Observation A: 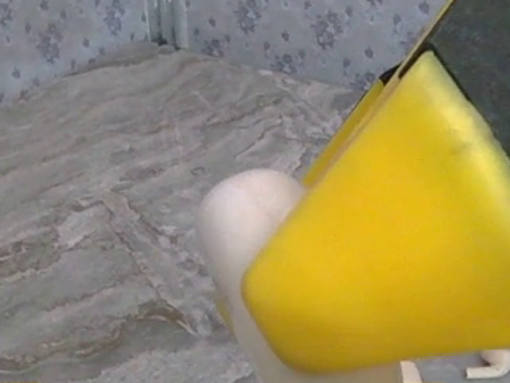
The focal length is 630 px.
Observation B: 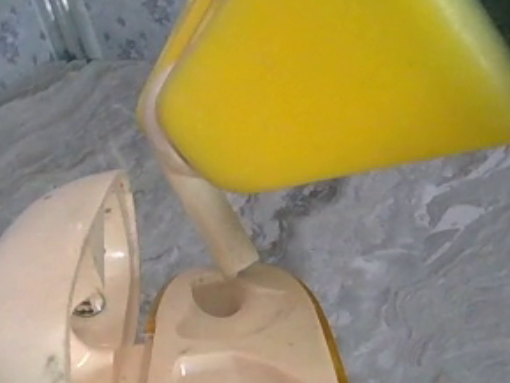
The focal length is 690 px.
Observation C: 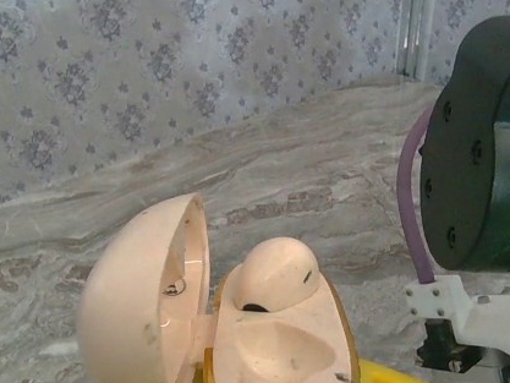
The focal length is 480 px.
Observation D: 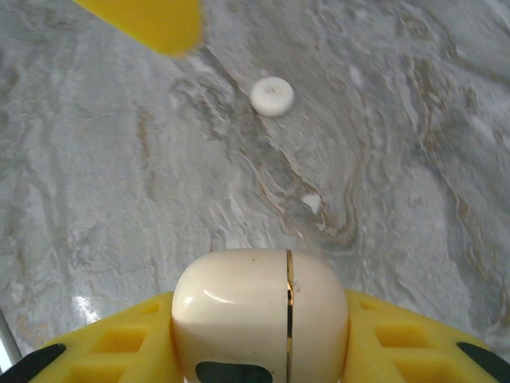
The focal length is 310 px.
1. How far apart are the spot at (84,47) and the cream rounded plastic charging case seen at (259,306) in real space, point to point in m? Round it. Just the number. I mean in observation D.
0.46
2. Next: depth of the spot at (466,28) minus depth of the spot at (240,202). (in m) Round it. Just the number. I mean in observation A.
-0.03
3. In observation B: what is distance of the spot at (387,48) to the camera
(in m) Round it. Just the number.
0.07
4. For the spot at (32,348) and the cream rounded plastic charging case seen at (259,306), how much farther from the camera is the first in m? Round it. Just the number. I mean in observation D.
0.20
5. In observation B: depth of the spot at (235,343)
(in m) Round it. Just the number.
0.08
